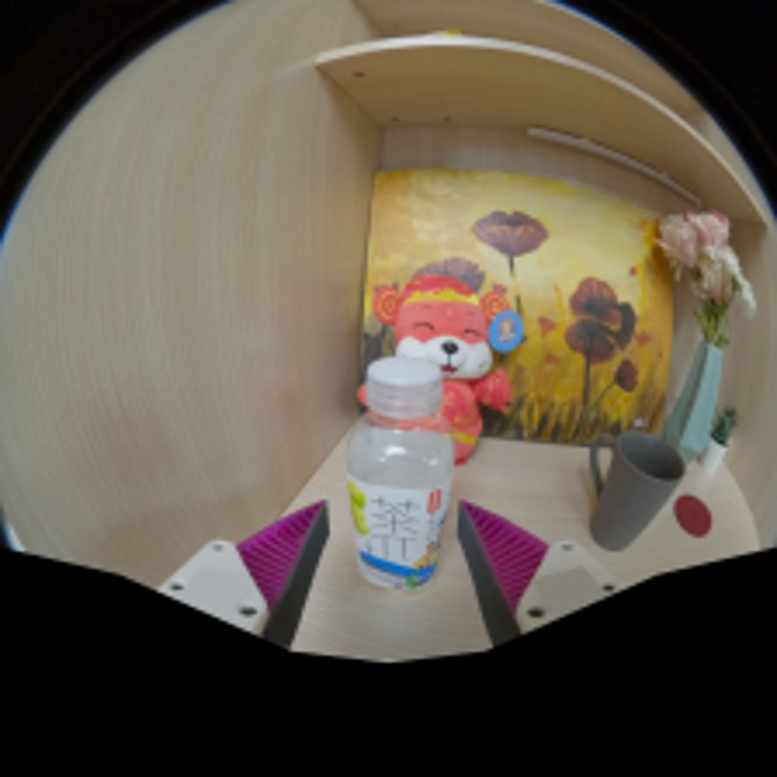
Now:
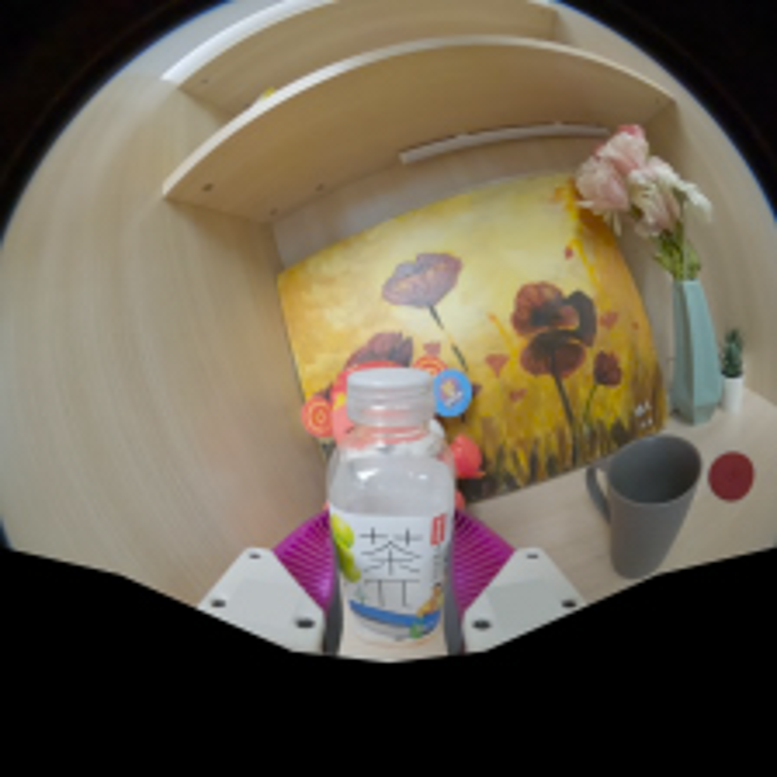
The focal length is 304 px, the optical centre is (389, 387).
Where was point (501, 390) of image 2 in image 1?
[541, 349]
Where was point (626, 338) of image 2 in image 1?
[649, 359]
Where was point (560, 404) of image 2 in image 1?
[582, 383]
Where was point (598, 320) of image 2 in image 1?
[634, 334]
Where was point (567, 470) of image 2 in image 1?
[566, 441]
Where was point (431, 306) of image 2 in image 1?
[511, 256]
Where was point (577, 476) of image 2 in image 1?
[573, 451]
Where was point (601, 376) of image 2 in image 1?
[620, 378]
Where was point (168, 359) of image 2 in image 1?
[280, 198]
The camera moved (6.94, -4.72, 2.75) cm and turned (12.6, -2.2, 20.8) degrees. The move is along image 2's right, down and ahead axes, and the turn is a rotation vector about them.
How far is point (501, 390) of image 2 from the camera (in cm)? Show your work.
Match in image 1: (541, 349)
Lens distortion: too large to triangulate
Depth ≈ 35.3 cm
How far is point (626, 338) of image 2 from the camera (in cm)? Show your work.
Match in image 1: (649, 359)
Lens distortion: too large to triangulate
Depth ≈ 30.2 cm
